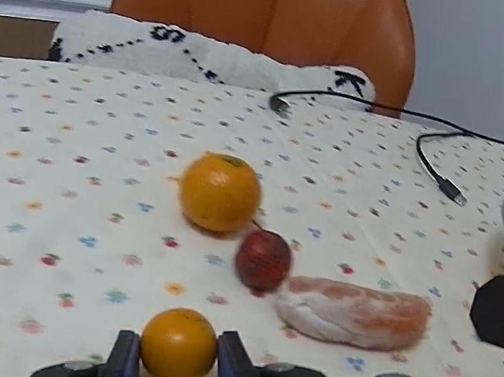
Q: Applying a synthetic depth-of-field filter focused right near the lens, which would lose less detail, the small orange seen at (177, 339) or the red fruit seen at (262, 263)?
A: the small orange
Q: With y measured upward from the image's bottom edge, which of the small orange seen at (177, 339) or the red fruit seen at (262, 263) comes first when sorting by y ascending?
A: the small orange
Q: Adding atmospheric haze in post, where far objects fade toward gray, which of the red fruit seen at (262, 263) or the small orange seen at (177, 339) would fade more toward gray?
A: the red fruit
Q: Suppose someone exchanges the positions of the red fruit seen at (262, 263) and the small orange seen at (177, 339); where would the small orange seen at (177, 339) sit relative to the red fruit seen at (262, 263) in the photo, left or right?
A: right
